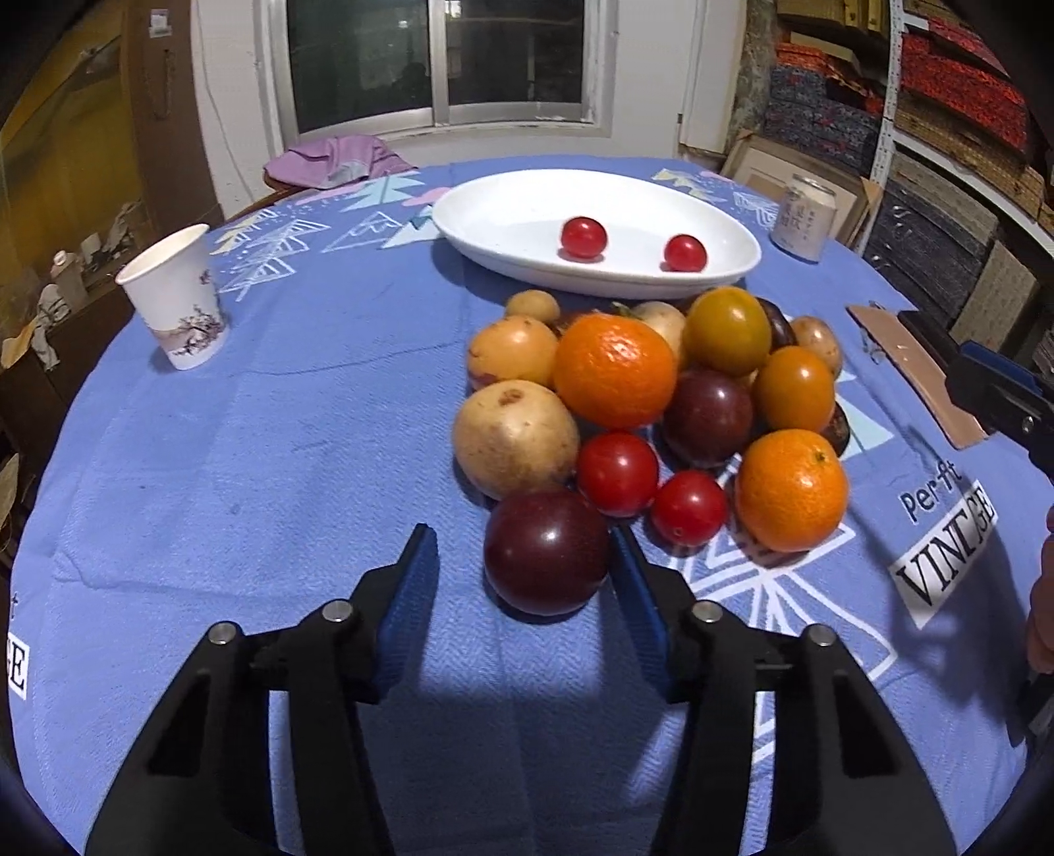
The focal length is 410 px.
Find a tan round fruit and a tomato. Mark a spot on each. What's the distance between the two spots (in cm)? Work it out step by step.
Tan round fruit: at (514, 432), depth: about 12.9 cm
Tomato: at (616, 465), depth: about 13.2 cm
Offset across the image: about 3.6 cm
Depth offset = 13.2 - 12.9 = 0.3 cm
Distance = sqrt(offset across the image^2 + depth offset^2) = sqrt(3.6^2 + 0.3^2) = 3.6 cm
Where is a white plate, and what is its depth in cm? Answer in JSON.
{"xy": [506, 221], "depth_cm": 31.5}
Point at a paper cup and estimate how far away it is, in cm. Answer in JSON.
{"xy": [199, 334], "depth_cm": 19.9}
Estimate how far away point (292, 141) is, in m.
0.964
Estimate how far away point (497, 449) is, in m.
0.128
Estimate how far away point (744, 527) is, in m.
0.139
